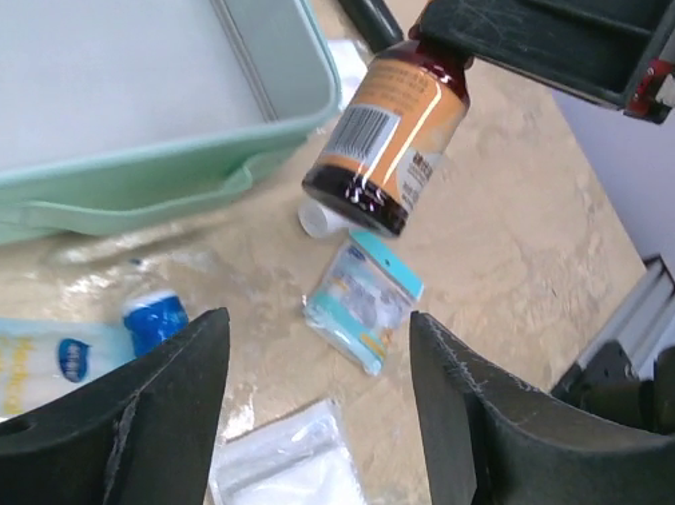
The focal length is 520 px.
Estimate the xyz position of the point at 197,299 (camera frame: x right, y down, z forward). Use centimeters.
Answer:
(-8.6, 2.9, 32.2)

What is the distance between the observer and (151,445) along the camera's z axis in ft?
0.288

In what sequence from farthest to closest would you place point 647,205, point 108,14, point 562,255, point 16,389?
point 647,205, point 562,255, point 108,14, point 16,389

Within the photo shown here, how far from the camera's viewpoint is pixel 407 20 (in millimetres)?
533

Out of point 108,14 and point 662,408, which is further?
point 662,408

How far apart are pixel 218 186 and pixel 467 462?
0.267m

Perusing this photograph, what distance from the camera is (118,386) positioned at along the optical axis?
3.58 inches

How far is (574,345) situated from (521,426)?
1.638 ft

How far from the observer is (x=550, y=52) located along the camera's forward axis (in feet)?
0.596

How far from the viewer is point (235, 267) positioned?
34.3cm

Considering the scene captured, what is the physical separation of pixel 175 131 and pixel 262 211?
0.257 ft

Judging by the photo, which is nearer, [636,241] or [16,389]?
[16,389]

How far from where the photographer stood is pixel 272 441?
31.5cm

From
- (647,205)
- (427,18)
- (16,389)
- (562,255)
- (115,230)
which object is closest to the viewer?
(427,18)

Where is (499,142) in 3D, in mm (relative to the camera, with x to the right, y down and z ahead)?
(175, -119, 557)

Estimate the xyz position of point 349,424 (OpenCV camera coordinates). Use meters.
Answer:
(0.008, 0.115, 0.354)

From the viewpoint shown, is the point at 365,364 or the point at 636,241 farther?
the point at 636,241

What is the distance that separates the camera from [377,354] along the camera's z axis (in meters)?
0.371

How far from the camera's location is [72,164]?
0.223 meters

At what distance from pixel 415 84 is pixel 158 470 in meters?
0.157

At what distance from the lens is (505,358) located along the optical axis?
459 millimetres

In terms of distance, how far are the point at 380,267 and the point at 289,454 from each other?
0.512ft

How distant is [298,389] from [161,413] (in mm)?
257
